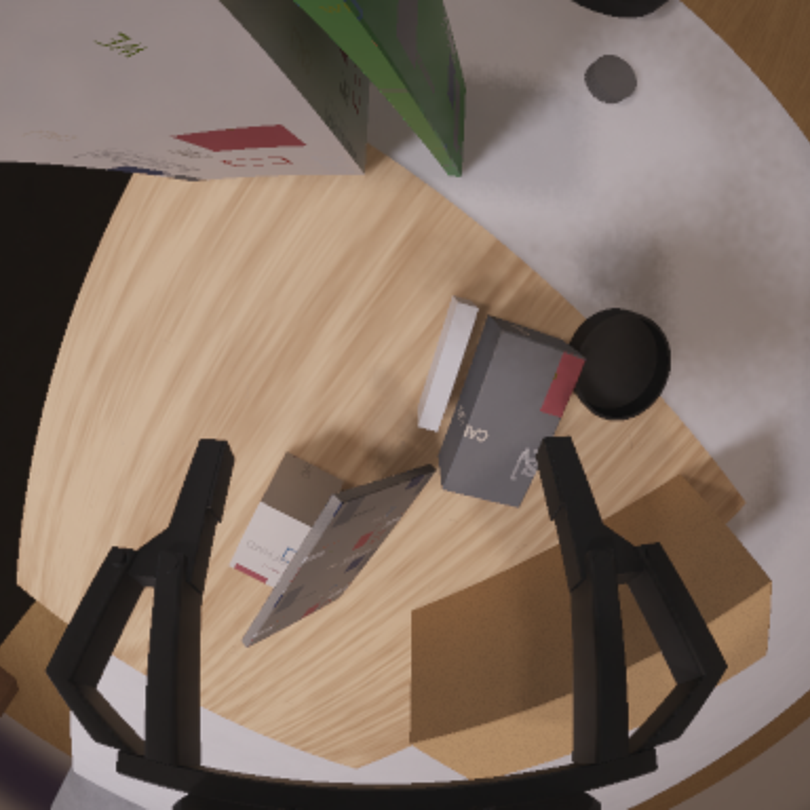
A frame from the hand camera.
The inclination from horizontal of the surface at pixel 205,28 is 90°.
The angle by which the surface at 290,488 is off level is 90°.
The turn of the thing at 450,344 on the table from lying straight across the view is 74°.
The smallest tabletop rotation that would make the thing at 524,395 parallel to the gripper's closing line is 74°.
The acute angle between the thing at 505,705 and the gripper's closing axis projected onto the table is 33°.
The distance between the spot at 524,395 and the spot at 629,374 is 7 centimetres.
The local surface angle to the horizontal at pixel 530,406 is 0°.
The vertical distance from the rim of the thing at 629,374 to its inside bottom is 1 centimetre.
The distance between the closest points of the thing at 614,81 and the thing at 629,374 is 11 centimetres.
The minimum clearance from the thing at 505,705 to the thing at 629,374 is 7 centimetres.
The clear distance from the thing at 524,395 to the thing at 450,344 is 1 centimetre.
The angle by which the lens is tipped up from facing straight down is 22°.
